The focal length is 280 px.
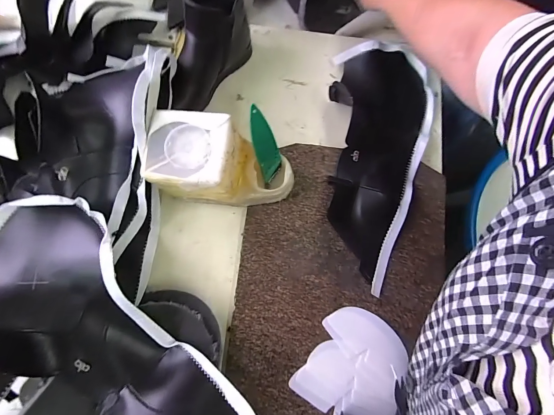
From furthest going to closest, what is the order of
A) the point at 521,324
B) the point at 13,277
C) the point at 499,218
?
1. the point at 13,277
2. the point at 499,218
3. the point at 521,324

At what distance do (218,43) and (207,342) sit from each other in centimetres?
46.3

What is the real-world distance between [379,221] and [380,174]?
0.083 metres

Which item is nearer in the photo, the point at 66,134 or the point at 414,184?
the point at 66,134

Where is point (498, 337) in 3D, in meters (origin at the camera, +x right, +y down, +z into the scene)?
(0.171, 0.100, 0.217)

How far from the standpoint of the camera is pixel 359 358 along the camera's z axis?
442mm

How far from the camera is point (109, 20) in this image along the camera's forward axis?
20.31 inches

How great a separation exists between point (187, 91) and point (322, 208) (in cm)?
31.1

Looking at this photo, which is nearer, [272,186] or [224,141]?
[224,141]

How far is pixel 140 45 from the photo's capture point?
1.831ft

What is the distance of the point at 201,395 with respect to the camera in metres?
0.359

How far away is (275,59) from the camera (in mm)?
560

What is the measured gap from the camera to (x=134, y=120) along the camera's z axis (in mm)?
384

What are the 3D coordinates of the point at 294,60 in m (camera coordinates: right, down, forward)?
(0.035, -0.293, 0.561)

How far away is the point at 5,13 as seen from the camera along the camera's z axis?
55.6cm

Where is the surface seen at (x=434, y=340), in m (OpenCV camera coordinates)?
(0.167, 0.140, 0.297)

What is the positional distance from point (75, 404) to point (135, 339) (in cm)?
10.4

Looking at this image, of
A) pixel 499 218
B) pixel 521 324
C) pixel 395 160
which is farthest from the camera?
pixel 395 160

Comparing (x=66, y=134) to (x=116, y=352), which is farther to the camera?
(x=66, y=134)

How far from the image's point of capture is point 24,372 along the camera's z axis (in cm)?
32.6

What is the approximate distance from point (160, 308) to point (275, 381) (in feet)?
0.688

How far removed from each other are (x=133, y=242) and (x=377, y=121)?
0.483m

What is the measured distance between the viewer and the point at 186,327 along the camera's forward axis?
16.22 inches
